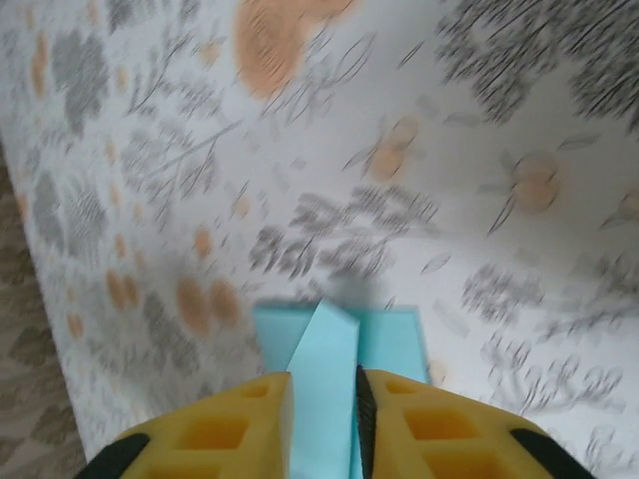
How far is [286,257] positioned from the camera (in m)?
0.181

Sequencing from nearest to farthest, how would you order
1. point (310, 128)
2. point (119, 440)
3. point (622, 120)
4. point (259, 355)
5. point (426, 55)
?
point (119, 440) < point (622, 120) < point (426, 55) < point (310, 128) < point (259, 355)

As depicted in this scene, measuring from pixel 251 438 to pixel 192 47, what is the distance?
0.197 meters

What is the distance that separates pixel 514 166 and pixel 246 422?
0.092 m

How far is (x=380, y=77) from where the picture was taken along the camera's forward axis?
12.8 centimetres

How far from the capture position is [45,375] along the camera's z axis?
25.83 inches

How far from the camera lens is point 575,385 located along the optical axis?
107 millimetres

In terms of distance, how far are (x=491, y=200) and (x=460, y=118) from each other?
0.084 ft

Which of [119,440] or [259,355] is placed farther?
[259,355]

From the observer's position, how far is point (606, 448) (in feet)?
0.343

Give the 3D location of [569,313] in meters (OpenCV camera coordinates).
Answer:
(0.067, 0.020, 0.104)

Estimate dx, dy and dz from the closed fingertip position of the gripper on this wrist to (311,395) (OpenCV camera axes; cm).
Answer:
(-0.6, 3.6, 8.4)

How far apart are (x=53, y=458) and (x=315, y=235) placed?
2.509 ft

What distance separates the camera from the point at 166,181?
24.7 centimetres

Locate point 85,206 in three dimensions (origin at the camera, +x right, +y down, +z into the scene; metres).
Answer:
(-0.228, -0.032, 0.371)

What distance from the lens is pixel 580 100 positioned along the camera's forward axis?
0.305 feet

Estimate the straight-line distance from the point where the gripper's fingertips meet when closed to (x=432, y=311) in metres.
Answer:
0.055

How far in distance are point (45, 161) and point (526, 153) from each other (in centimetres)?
50.4

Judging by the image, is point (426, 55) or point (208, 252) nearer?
point (426, 55)

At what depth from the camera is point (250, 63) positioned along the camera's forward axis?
171 millimetres

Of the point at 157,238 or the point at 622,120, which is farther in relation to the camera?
the point at 157,238

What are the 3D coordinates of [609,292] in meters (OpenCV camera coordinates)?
(0.072, 0.014, 0.097)

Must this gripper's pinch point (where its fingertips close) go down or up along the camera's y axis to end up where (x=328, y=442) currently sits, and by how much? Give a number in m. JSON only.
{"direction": "down", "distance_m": 0.056}

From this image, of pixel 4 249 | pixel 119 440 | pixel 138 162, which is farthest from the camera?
pixel 4 249

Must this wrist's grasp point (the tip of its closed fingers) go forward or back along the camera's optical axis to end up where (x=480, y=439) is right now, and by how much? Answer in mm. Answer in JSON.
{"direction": "back", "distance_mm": 32}

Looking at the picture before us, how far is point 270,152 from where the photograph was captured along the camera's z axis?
6.85 inches

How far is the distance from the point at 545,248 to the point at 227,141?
14.9 cm
